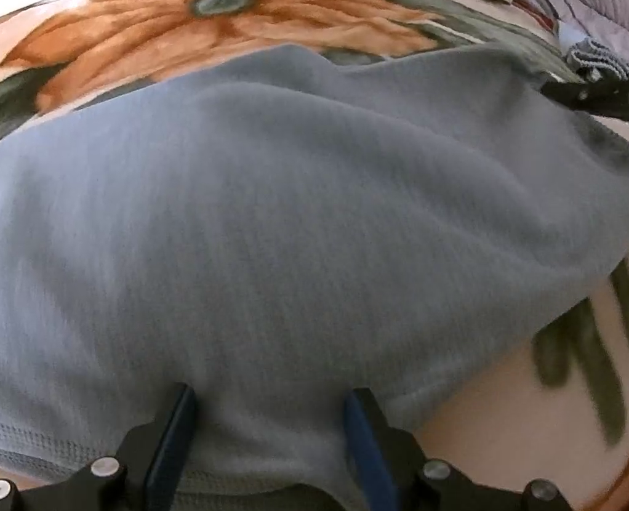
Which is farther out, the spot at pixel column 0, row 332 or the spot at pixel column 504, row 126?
The spot at pixel column 504, row 126
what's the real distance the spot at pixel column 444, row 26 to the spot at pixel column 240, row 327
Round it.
~38 cm
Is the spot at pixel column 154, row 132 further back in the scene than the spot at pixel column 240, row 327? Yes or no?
Yes
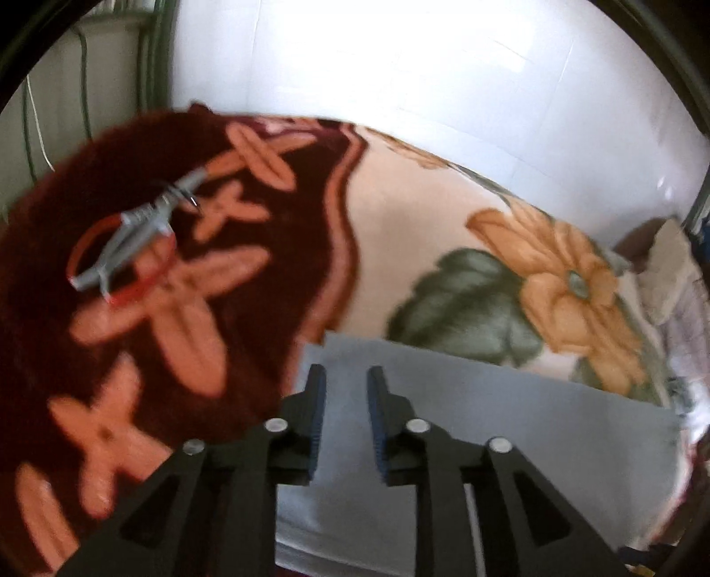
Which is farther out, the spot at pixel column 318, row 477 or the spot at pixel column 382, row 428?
The spot at pixel column 318, row 477
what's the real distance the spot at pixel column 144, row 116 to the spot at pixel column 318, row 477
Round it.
~54 cm
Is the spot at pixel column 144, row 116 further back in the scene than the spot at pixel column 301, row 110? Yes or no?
No
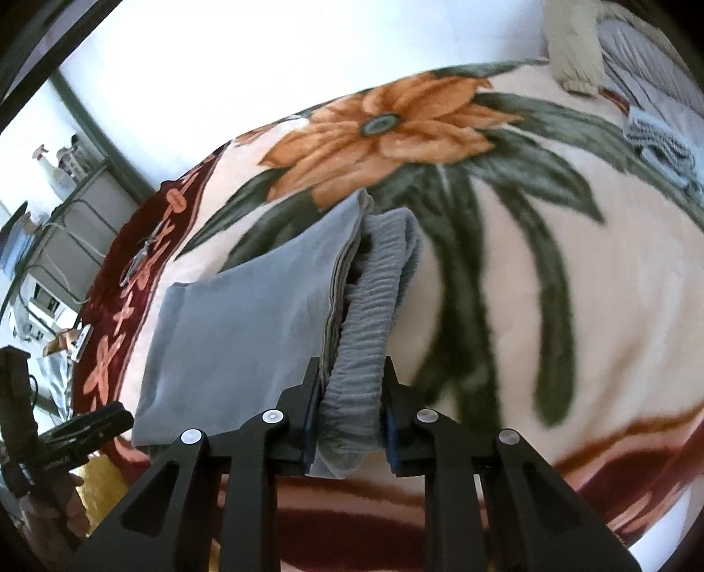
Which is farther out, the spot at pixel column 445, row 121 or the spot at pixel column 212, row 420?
The spot at pixel column 445, row 121
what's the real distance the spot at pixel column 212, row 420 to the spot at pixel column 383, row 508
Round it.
~15 cm
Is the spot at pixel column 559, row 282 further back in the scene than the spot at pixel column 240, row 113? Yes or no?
No
